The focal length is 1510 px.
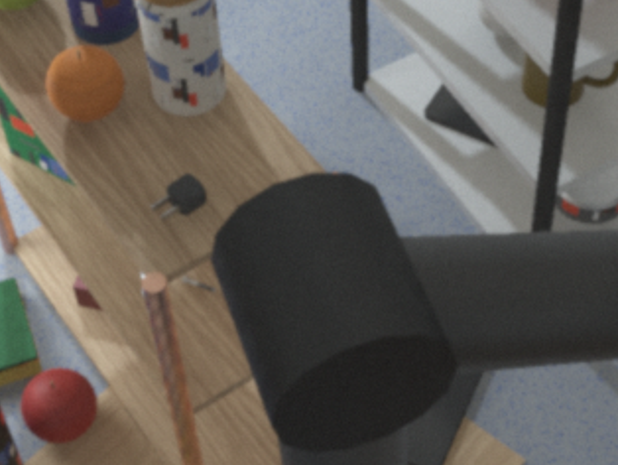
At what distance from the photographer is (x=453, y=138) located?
1.734m

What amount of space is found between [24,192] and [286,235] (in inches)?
29.52

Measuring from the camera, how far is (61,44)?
1301 mm

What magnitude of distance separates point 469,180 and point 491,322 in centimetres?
91.8

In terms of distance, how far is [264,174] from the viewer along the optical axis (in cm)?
120.6

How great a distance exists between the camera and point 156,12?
114.8 centimetres

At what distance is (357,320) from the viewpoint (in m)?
0.725

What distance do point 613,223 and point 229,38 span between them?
1.756 feet

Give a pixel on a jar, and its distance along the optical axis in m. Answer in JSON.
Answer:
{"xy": [180, 30], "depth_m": 1.159}

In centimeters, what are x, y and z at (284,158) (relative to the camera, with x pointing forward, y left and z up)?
(121.5, 2.0, 5.9)

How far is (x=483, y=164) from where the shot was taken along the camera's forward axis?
171.0cm

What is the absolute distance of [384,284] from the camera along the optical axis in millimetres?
743

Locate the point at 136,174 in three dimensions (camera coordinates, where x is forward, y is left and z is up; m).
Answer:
(1.212, 0.137, 0.046)

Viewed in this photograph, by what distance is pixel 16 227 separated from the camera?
1704 mm
